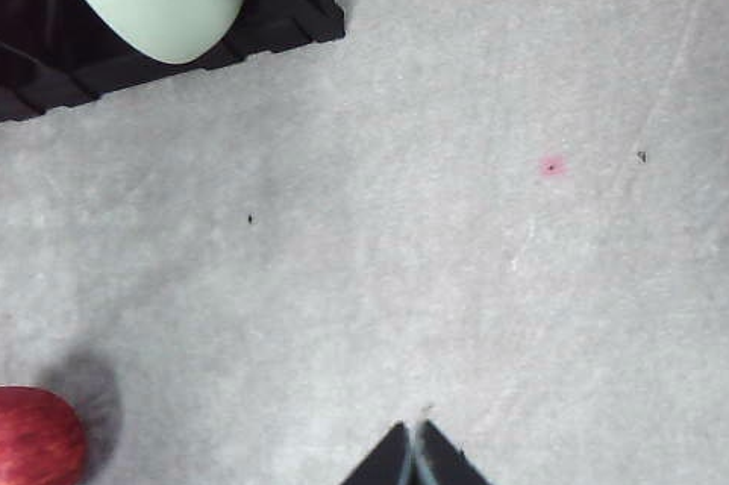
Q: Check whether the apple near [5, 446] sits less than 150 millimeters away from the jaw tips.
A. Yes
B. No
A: B
